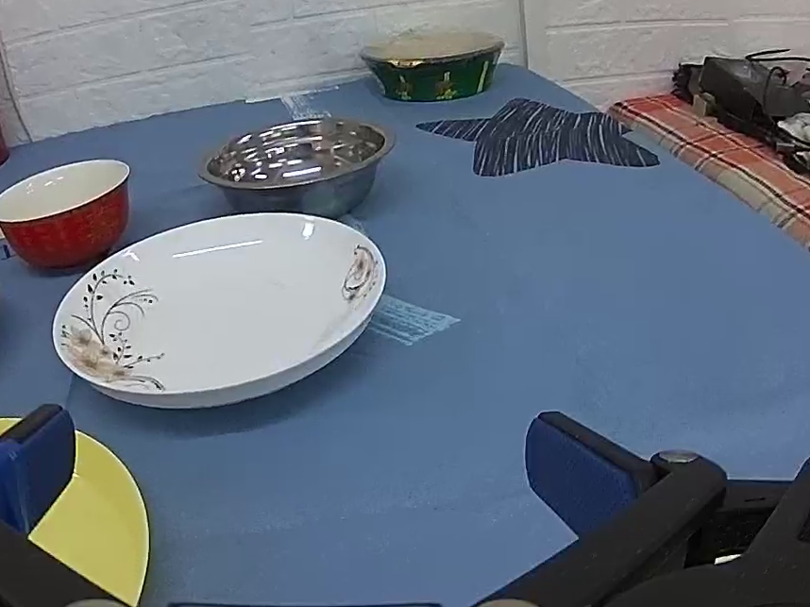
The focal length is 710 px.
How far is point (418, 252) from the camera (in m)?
0.44
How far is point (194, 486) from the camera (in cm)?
27.9
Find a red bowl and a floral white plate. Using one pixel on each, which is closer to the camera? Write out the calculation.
Red bowl: pixel (61, 216), depth: about 44.6 cm
Floral white plate: pixel (218, 310), depth: about 40.2 cm
Depths: 40.2 < 44.6
Answer: floral white plate
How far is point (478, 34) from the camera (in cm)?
79.7
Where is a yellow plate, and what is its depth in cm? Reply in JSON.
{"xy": [92, 527], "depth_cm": 25.7}
